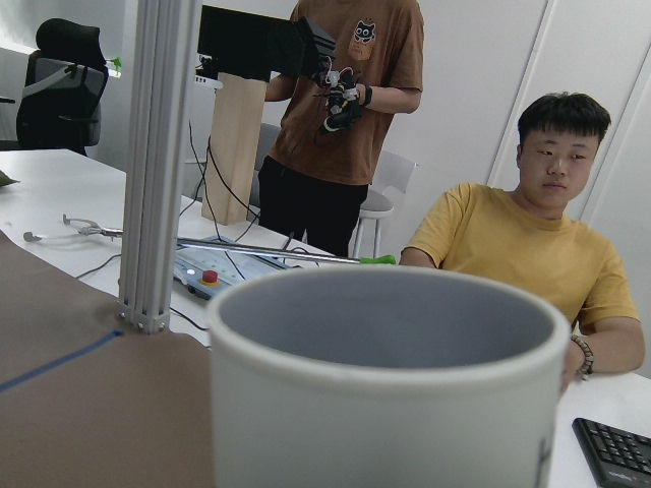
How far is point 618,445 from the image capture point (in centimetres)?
71.4

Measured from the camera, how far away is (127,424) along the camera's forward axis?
0.45m

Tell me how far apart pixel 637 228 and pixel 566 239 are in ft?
3.50

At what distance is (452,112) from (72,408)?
209.7 centimetres

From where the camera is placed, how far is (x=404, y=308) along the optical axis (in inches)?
6.03

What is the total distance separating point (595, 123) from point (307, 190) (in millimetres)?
876

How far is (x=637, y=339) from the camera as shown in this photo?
1016mm

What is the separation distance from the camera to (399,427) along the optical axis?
87 mm

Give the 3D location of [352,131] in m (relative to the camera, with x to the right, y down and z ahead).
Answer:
(0.084, -0.364, 1.542)

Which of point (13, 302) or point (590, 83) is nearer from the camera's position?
point (13, 302)

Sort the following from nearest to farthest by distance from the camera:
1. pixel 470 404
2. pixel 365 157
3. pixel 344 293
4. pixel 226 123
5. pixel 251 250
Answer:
1. pixel 470 404
2. pixel 344 293
3. pixel 251 250
4. pixel 226 123
5. pixel 365 157

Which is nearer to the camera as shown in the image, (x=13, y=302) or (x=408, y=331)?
(x=408, y=331)

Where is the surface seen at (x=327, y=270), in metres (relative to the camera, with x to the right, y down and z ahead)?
(0.000, 0.009, 0.150)

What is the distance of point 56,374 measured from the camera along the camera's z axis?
0.49 meters

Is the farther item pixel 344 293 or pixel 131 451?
pixel 131 451

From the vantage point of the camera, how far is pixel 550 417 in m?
0.10

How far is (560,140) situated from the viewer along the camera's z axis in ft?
3.59

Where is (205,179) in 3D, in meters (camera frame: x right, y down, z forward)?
(-0.338, -0.176, 1.316)

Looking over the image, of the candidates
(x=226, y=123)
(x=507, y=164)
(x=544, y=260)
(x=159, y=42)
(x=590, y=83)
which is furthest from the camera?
(x=507, y=164)

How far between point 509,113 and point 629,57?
1.597 feet

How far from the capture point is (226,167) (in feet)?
4.21

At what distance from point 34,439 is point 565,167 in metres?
1.13

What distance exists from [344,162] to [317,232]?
0.883 feet
